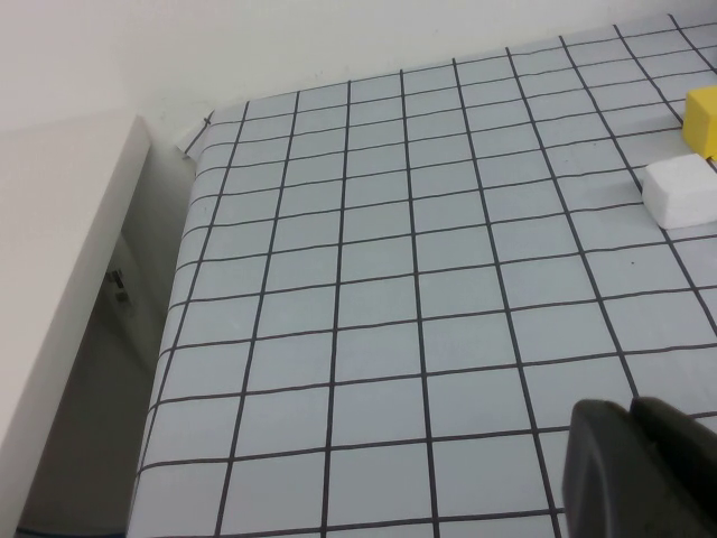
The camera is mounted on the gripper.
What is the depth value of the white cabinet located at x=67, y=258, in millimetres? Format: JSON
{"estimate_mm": 460}
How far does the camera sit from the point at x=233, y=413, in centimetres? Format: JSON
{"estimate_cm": 34.4}
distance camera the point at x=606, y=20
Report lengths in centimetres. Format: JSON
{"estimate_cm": 62.8}
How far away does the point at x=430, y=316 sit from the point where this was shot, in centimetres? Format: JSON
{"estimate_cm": 37.5}
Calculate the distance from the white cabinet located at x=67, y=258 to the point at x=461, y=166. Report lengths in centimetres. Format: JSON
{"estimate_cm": 27.7}
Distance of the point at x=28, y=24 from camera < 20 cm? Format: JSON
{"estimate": false}
